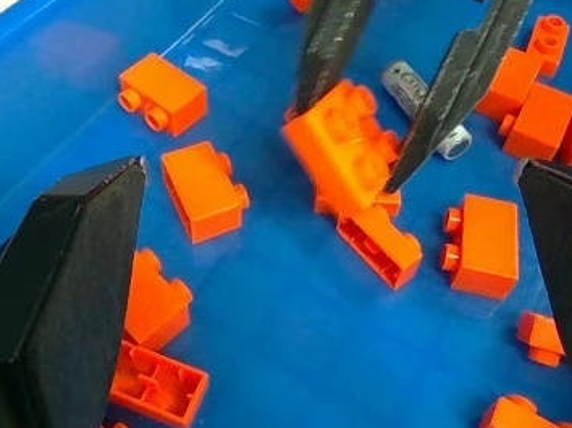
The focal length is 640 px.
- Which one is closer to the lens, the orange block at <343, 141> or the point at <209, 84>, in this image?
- The orange block at <343, 141>.
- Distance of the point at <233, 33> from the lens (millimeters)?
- 282 mm.
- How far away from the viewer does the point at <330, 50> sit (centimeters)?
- 18.8 cm.
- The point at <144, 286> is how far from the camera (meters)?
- 0.197 m.
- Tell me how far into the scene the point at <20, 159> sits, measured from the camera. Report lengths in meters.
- 0.224 m.
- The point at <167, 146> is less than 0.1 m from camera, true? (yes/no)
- No.
